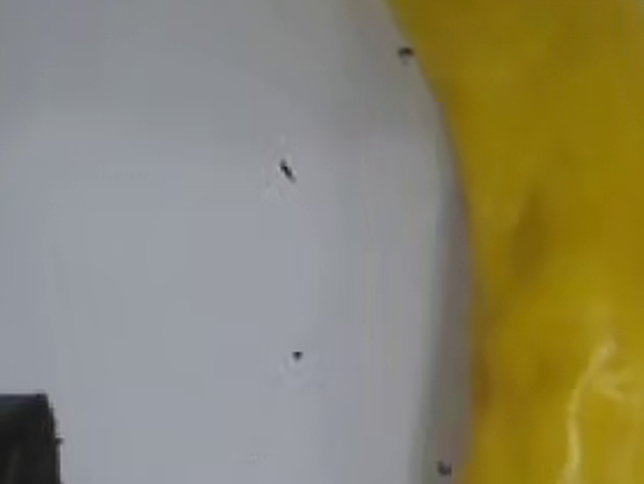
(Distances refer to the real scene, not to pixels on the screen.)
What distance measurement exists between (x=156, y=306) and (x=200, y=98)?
0.123 feet

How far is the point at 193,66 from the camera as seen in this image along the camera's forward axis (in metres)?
0.209

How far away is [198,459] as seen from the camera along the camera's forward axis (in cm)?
21.9

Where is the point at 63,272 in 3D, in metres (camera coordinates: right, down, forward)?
(-0.044, 0.005, 0.217)

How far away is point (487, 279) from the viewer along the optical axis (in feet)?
0.588

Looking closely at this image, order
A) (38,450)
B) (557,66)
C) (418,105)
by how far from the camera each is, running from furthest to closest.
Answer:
(418,105) → (557,66) → (38,450)

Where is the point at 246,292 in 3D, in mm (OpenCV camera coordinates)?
(-13, 9, 214)

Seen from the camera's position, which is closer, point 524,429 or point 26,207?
point 524,429

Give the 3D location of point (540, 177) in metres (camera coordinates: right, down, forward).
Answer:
(0.032, -0.009, 0.170)

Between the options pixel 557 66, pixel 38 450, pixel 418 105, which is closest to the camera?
pixel 38 450

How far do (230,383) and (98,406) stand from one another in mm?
24

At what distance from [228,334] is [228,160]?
0.031 metres

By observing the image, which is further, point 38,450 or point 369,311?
point 369,311

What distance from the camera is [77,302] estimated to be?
0.714ft

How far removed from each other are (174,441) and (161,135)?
0.054 meters

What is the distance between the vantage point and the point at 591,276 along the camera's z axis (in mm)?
171

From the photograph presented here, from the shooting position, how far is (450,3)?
0.168m

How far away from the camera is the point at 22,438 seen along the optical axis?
0.116 meters

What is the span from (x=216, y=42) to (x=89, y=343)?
0.189 feet

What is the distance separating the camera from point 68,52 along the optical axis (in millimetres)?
211

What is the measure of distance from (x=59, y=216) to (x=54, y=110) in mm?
19

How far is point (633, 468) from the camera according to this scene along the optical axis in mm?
177

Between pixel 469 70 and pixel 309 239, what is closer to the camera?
pixel 469 70
